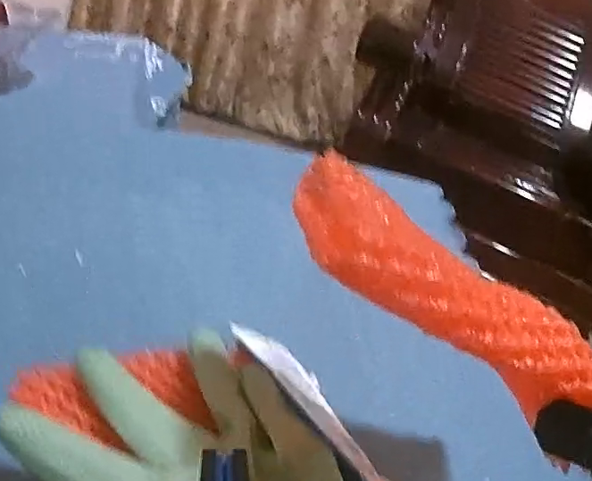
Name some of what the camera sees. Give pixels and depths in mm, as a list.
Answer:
- white wrapper (298,393): 226 mm
- green rubber glove (128,466): 158 mm

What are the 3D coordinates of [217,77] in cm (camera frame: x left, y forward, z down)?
(31.7, 227.9, -70.9)

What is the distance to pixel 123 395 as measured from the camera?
0.187 metres

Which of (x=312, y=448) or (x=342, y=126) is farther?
(x=342, y=126)

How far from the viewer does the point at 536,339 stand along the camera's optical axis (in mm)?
149

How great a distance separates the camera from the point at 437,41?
1.724m

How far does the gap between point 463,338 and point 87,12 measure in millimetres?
2628

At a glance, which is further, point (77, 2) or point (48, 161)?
point (77, 2)

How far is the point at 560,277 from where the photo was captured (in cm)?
125.7

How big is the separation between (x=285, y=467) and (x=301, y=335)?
0.396 feet

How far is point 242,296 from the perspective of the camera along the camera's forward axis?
0.314m

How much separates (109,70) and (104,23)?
185.8 cm

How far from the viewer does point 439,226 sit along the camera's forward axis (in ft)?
1.551

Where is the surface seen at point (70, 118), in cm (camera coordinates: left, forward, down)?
(22.0, 51.0, -12.9)

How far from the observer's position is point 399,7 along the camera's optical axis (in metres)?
1.938

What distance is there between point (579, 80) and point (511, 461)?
1.754 metres

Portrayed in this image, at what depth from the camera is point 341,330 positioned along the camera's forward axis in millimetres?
312

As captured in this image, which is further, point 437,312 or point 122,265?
point 122,265
